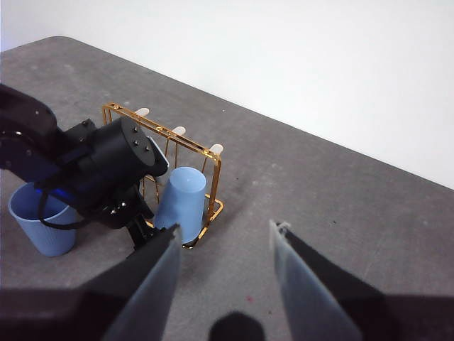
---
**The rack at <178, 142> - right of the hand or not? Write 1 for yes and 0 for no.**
0

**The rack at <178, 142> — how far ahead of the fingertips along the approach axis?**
approx. 36.3cm

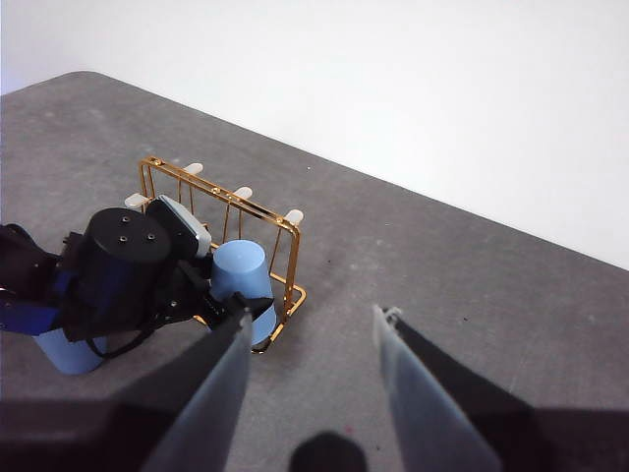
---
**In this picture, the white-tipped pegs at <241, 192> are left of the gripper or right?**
left

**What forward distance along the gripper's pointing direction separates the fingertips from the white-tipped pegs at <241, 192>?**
approx. 41.8cm

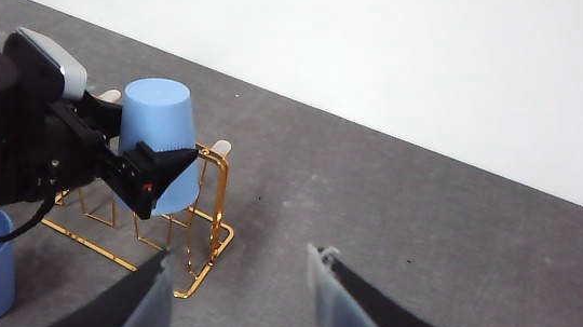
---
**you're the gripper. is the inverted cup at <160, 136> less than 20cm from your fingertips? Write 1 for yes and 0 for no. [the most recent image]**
0

